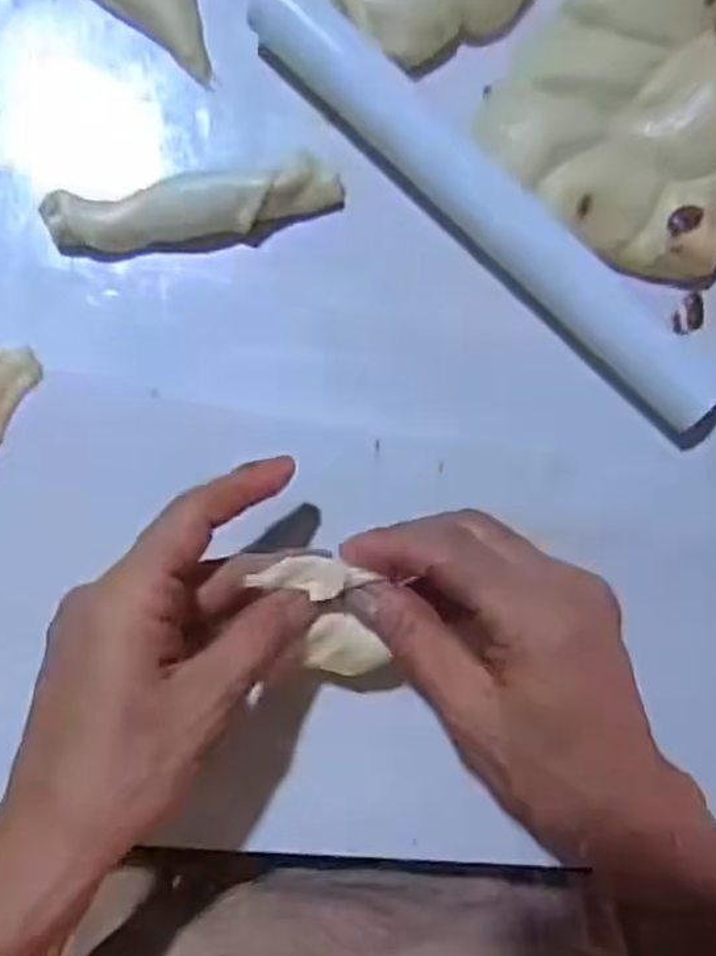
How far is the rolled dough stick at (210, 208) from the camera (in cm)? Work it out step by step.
Edge pixels: (47, 231), (343, 187)
Physical span ≈ 11.5 cm
Span in pixels = √((343 − 47)² + (231 − 187)²) = 299 px
Focal length ≈ 880 px
Depth = focal length × physical span ÷ span in pixels = 880 × 11.5 ÷ 299 = 33.8 cm
